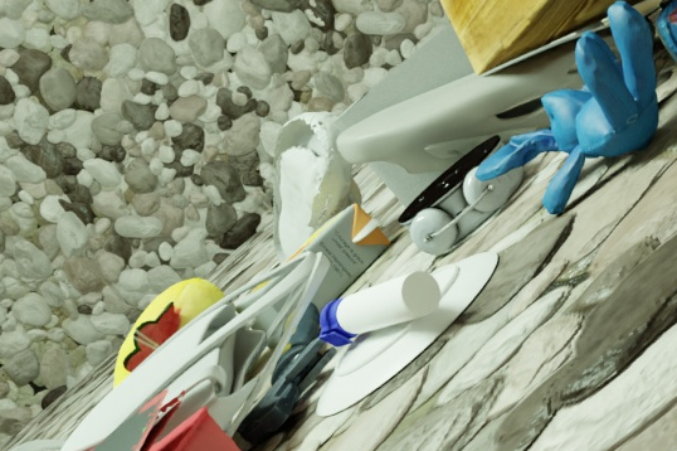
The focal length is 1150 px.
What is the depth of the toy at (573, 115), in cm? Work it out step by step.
Opposite edges: (626, 2), (485, 181)
Physical span across the line of sight ≈ 12.8 cm
Span in the image = √((626 - 485)² + (181 - 2)²) = 228 px
Distance = focal length × physical span / span in the image = 1150 × 12.8 / 228 = 64.6 cm
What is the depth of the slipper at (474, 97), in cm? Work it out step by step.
Opposite edges: (351, 163), (625, 42)
Physical span across the line of sight ≈ 23.6 cm
Span in the image = √((625 - 351)² + (163 - 42)²) = 300 px
Distance = focal length × physical span / span in the image = 1150 × 23.6 / 300 = 90.5 cm
